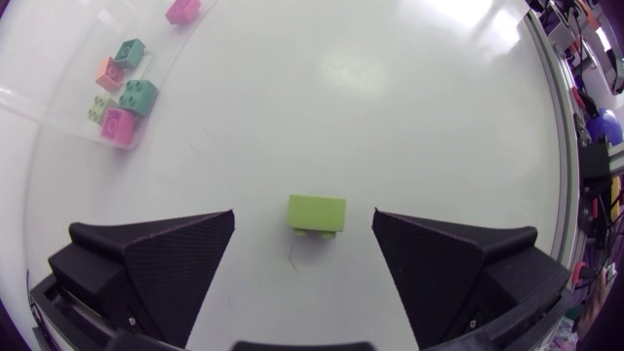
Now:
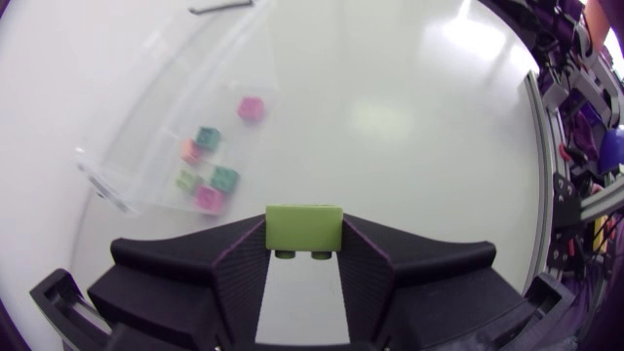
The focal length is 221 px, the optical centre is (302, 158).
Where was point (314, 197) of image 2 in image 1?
[256, 108]
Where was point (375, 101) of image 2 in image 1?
out of view
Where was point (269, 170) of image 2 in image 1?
[196, 79]
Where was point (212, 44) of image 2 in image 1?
out of view
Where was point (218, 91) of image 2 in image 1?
out of view
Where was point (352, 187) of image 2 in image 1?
[316, 92]
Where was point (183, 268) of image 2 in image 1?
on the gripper
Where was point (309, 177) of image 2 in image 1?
[250, 82]
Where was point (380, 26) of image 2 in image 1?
out of view
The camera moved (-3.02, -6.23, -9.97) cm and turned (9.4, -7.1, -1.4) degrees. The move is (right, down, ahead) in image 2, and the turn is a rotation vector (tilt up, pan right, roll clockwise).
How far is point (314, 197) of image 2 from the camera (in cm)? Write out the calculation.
In image 1: (256, 108)
Lens distortion: small
Corrected for the turn = (256, 108) rotated by (-9.4, 7.1, 1.4) degrees = (286, 145)
Disparity in y = 145 - 197 = -52 px
Pixels from centre = 145 - 158 = -13 px
Depth = (focal length * move down - pixels from centre * move ahead) / disparity = (221 * (-6.23) - (-13) * (-9.97)) / (-52) = (-1376.83 - 129.61) / (-52) = -1506.44 / (-52) = 29.0 cm
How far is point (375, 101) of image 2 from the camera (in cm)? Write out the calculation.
In image 1: out of view, so can't triangulate
Depth: about 32.8 cm
